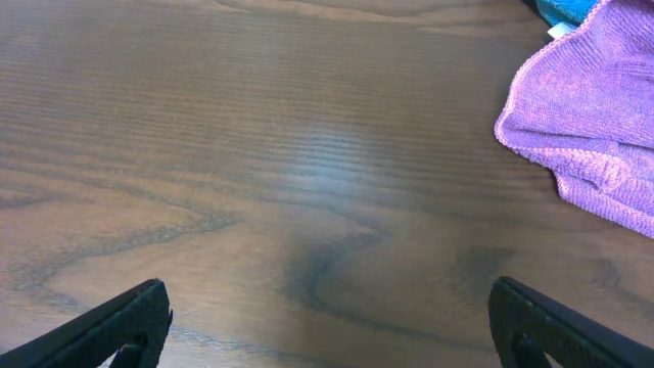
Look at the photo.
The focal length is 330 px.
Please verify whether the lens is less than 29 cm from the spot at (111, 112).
yes
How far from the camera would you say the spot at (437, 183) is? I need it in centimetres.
about 20.8 cm
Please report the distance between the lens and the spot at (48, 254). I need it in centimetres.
about 17.9 cm
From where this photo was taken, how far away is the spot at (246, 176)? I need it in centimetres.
about 20.5 cm
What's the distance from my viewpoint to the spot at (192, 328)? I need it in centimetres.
about 16.5 cm
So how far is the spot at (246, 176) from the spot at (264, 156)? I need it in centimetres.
about 1.7 cm
